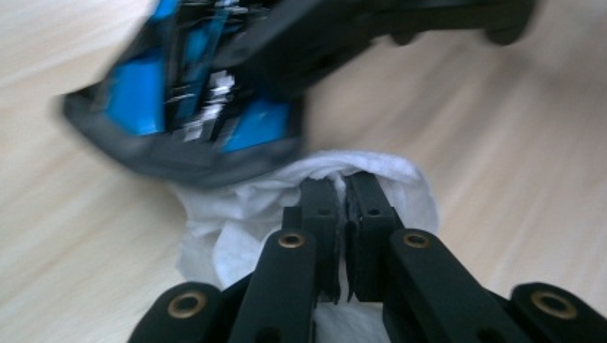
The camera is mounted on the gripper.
1. What depth does the camera see the wipe at <236, 214> at?
around 0.092 meters
2. What depth does the camera see the spot at pixel <271, 164> at?
around 0.088 meters
3. What depth does the camera see the spot at pixel <420, 50> at?
around 0.157 meters
4. What depth does the camera see the spot at pixel <352, 266> at?
around 0.078 meters
5. What depth does the camera see the spot at pixel <244, 62> at?
around 0.081 meters
6. What depth does the camera see the spot at pixel <409, 91> at?
around 0.145 meters
7. In this picture, how far from the camera is the spot at pixel <437, 84>?
around 0.149 meters
